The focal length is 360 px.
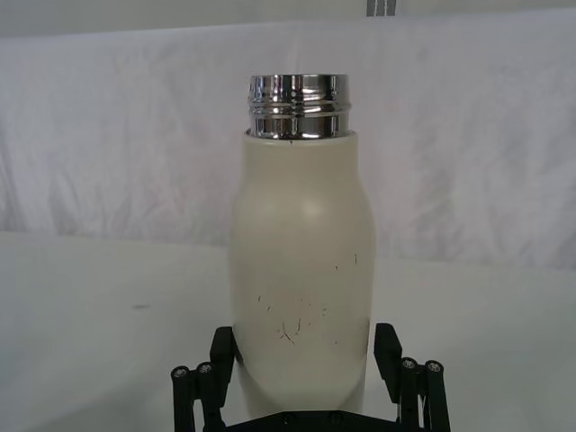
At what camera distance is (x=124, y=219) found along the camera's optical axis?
61.9 centimetres

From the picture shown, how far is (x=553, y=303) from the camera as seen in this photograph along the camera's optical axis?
1.212ft

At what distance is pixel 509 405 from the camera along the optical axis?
0.255 m

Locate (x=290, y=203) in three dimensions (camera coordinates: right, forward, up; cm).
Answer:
(0.0, 13.2, 0.7)

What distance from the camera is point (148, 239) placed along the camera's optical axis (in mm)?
624

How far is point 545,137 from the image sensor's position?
450mm

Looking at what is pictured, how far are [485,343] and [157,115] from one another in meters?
0.519

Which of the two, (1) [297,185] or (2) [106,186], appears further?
(2) [106,186]

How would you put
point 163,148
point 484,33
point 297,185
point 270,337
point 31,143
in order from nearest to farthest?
point 297,185, point 270,337, point 484,33, point 163,148, point 31,143

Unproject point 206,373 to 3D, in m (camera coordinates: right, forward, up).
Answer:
(-0.035, 0.146, -0.063)

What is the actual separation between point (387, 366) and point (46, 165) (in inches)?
26.59

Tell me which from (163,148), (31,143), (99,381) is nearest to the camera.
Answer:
(99,381)

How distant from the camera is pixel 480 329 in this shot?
0.335 metres

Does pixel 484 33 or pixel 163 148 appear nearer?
pixel 484 33

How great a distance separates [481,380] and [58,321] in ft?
1.316

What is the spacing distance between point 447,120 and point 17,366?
1.769ft

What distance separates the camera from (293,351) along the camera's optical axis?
0.501 feet

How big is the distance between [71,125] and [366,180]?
1.593 ft

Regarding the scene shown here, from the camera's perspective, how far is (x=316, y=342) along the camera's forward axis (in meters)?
0.152

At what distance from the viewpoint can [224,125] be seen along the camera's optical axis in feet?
1.725

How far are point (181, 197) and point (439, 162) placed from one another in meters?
0.398

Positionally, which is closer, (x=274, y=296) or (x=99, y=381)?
(x=274, y=296)

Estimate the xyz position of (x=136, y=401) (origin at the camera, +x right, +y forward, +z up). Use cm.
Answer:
(-11.8, 26.8, -13.7)
